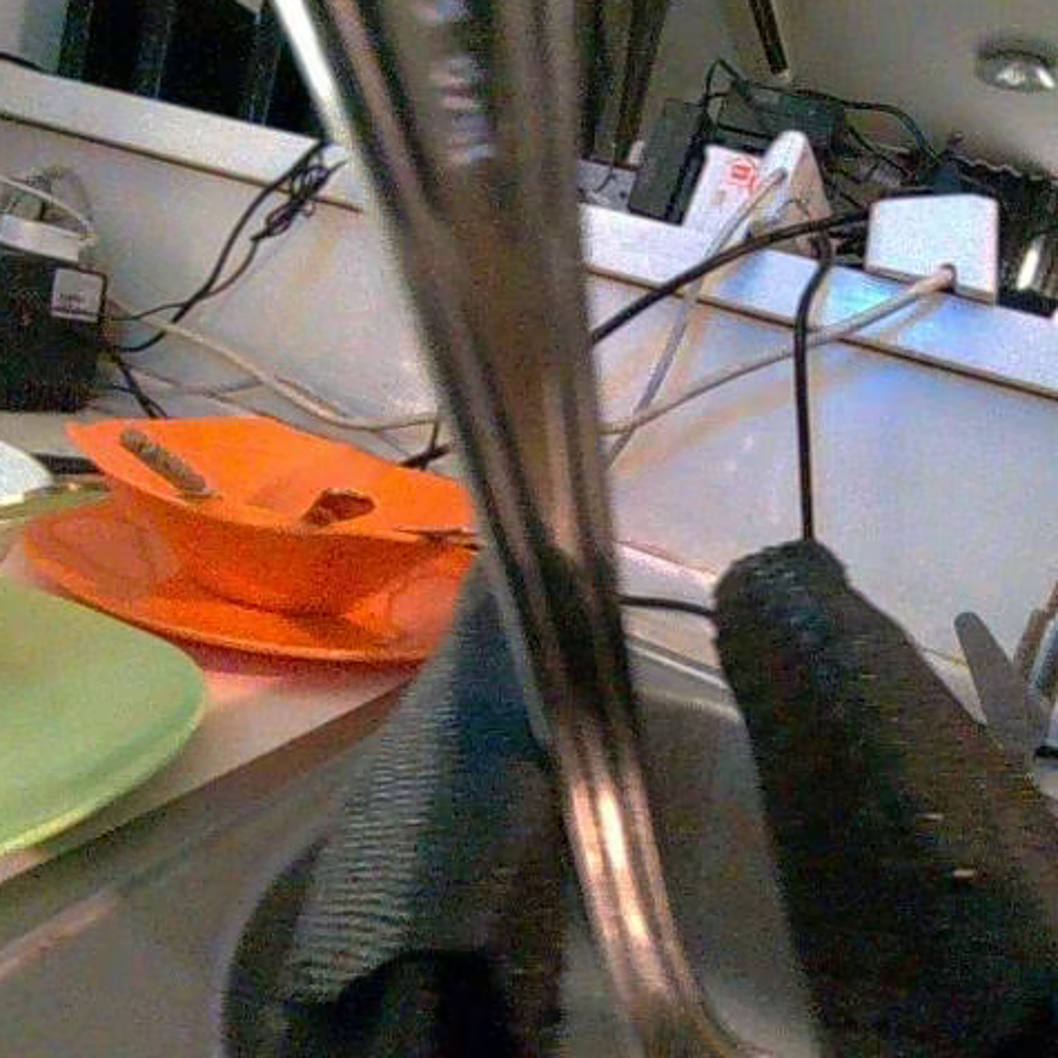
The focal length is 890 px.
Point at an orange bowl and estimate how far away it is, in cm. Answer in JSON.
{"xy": [246, 544], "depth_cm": 35.9}
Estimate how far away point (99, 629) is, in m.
0.304
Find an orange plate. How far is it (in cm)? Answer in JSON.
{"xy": [96, 555], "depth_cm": 38.1}
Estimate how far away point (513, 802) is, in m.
0.064
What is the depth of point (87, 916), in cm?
20.2
